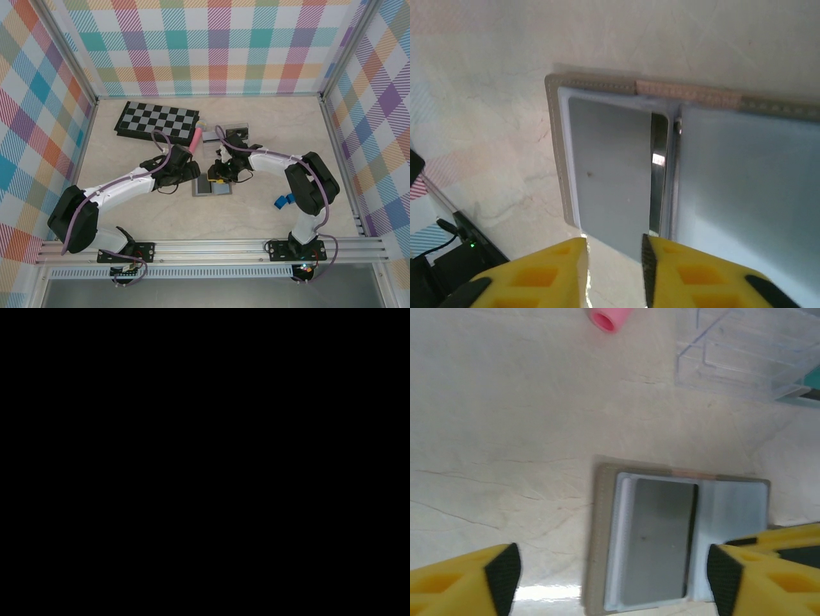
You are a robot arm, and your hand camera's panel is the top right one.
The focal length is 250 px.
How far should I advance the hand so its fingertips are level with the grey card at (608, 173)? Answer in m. 0.042
